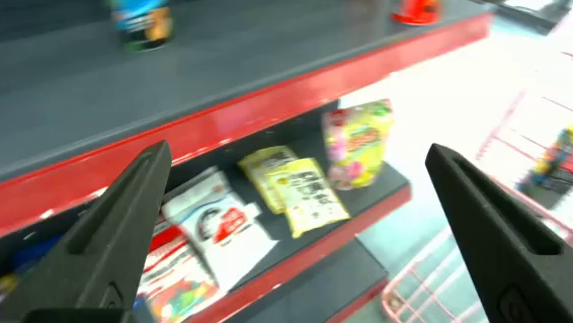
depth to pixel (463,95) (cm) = 210
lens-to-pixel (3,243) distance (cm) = 61
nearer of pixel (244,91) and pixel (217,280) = pixel (244,91)
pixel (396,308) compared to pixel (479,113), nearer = pixel (396,308)
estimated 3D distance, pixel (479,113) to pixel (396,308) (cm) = 145
